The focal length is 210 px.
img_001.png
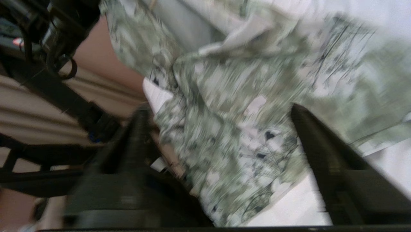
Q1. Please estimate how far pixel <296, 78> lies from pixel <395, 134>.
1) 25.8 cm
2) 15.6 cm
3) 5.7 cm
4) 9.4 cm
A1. 2)

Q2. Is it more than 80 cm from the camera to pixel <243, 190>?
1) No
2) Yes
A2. 1)

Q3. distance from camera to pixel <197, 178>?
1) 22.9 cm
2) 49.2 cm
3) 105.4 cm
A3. 2)

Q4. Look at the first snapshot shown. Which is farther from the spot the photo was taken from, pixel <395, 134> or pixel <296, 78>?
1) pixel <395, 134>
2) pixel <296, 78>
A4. 2)

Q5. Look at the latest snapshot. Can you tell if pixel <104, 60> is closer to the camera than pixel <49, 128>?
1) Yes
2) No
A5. 2)

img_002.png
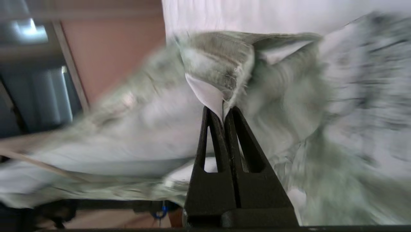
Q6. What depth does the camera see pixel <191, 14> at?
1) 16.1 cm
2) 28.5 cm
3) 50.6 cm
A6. 3)

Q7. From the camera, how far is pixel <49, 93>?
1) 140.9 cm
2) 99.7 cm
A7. 1)

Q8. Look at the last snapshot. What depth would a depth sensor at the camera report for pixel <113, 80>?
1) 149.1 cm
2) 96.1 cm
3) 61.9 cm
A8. 1)

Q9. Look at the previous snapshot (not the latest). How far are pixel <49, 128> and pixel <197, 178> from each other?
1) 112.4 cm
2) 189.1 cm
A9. 1)

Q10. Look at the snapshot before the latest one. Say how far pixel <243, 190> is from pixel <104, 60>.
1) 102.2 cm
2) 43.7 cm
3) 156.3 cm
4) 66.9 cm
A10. 3)

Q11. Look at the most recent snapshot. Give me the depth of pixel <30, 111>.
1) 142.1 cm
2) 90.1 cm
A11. 1)

